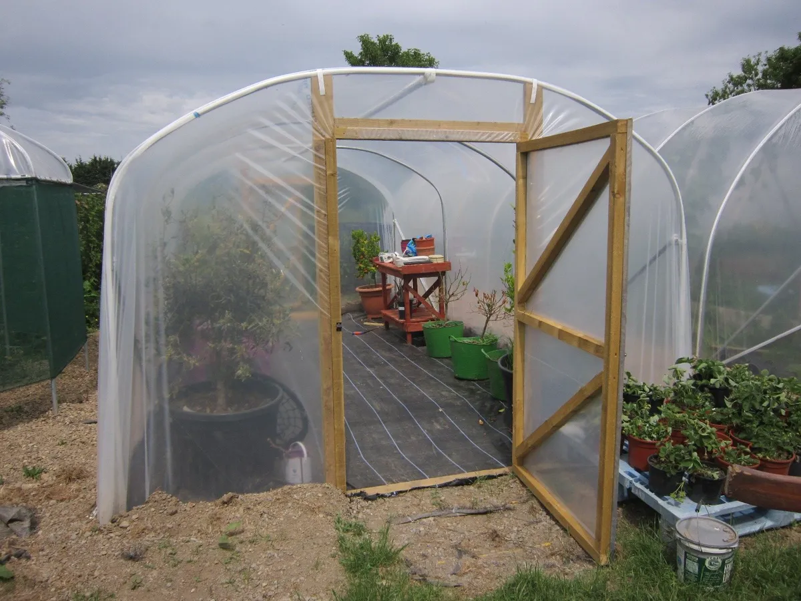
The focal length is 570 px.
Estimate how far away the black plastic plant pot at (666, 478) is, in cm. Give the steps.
Edge pixels: (658, 456), (658, 496)
True span ≈ 22.6 cm
Apparent span = 496 - 456 = 40 px
Distance from the camera = focal length × true span / apparent span = 570 × 22.6 / 40 = 322.1 cm
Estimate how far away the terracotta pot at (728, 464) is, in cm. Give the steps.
Edge pixels: (715, 462), (759, 464)
True span ≈ 25.4 cm
Apparent span = √((759 - 715)² + (464 - 462)²) = 44 px
Distance from the camera = focal length × true span / apparent span = 570 × 25.4 / 44 = 329.0 cm
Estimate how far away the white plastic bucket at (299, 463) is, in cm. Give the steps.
Edge pixels: (295, 441), (299, 484)
True span ≈ 27.1 cm
Apparent span = √((299 - 295)² + (484 - 441)²) = 43 px
Distance from the camera = focal length × true span / apparent span = 570 × 27.1 / 43 = 359.2 cm
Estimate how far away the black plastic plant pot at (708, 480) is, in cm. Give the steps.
Edge pixels: (705, 461), (705, 504)
True span ≈ 24.1 cm
Apparent span = 504 - 461 = 43 px
Distance from the camera = focal length × true span / apparent span = 570 × 24.1 / 43 = 319.5 cm
